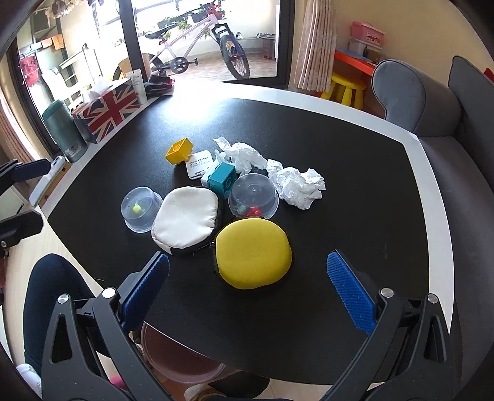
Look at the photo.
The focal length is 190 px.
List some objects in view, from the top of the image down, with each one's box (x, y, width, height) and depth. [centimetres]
1. white tube: [126, 69, 22, 36]; 36.2 cm
2. yellow stool: [320, 72, 46, 38]; 104.9 cm
3. union jack tissue box: [72, 79, 68, 64]; 31.8 cm
4. crumpled white tissue: [213, 137, 54, 39]; 24.0 cm
5. yellow toy block: [165, 138, 28, 26]; 24.9 cm
6. white label card: [186, 150, 27, 30]; 26.3 cm
7. crumpled white tissue: [266, 159, 60, 51]; 21.2 cm
8. teal toy block: [207, 163, 30, 36]; 21.1 cm
9. clear plastic cup: [228, 173, 51, 46]; 21.0 cm
10. clear plastic cup: [121, 187, 42, 46]; 20.9 cm
11. yellow round case: [214, 218, 78, 71]; 16.6 cm

